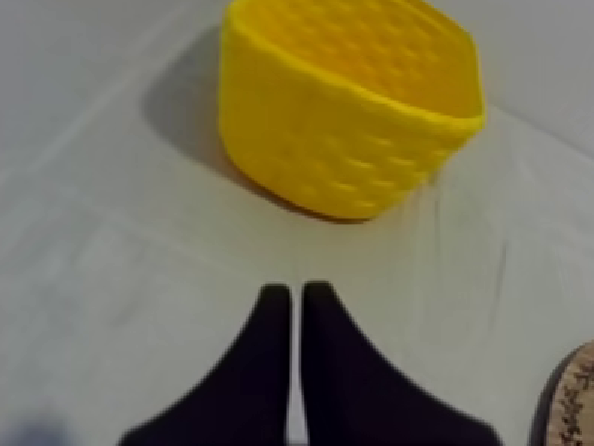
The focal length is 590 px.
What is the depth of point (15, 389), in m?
0.27
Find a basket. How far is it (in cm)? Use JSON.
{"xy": [349, 99], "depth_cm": 35.8}
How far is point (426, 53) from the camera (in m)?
0.53
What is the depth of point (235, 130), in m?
0.42
